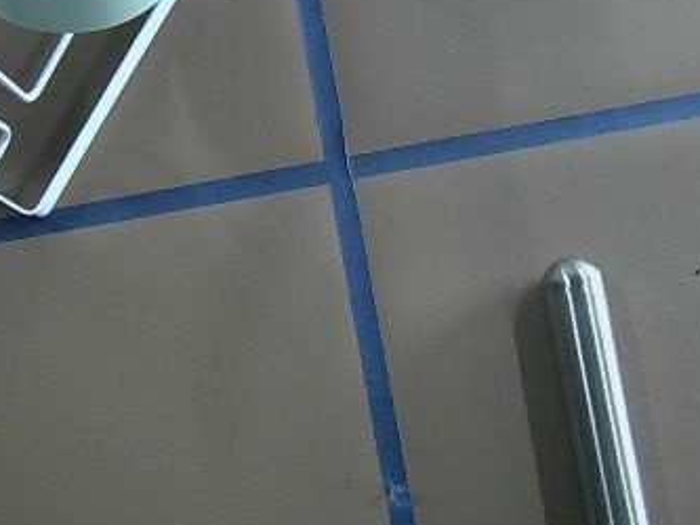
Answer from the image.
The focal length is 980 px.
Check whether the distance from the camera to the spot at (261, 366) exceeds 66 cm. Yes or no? No.
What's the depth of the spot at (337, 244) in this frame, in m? Estimated at 0.399 m.
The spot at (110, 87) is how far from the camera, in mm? Approximately 395 mm.
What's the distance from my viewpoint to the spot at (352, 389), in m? Somewhere near 0.396 m.
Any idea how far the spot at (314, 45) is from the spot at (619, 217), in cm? Around 14.3 cm.
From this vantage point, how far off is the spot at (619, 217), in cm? I'd estimate 40.1 cm.
